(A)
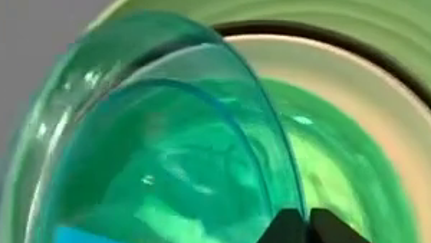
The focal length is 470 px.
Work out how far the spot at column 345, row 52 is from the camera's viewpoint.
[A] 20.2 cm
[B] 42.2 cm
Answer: A
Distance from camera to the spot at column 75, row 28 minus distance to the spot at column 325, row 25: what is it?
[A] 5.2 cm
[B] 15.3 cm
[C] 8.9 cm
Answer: A
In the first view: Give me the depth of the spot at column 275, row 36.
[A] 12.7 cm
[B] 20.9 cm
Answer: B
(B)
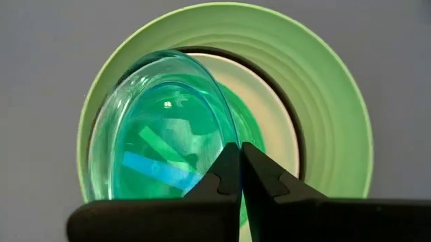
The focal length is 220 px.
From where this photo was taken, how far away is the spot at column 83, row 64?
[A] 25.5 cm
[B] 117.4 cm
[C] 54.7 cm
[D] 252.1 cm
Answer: A
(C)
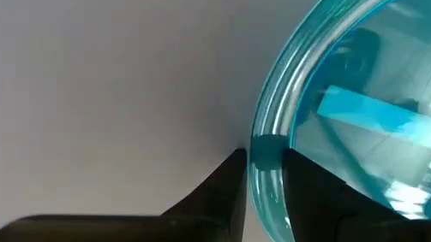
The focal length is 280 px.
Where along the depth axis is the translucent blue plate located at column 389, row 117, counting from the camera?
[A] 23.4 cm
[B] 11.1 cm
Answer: B
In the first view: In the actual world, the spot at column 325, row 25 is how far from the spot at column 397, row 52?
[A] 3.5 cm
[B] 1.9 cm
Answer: A
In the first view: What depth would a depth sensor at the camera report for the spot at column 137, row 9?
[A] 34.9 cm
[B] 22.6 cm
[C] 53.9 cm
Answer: B
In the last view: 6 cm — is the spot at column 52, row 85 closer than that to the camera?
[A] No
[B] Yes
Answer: A
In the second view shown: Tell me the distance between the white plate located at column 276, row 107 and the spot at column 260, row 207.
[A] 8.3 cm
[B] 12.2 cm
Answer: B
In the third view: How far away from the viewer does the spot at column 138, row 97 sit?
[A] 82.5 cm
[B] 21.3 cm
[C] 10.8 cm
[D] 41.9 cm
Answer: C
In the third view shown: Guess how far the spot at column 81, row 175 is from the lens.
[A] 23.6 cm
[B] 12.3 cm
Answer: B
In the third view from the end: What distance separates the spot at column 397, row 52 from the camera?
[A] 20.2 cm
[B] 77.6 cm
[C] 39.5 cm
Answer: A
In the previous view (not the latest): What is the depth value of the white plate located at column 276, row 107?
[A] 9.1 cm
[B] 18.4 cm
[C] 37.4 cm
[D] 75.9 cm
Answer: B
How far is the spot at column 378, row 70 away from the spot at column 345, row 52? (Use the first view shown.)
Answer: 1.6 cm
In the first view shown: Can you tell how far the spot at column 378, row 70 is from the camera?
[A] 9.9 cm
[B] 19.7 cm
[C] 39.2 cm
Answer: B
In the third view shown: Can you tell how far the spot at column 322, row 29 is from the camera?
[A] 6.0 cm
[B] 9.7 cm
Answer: B
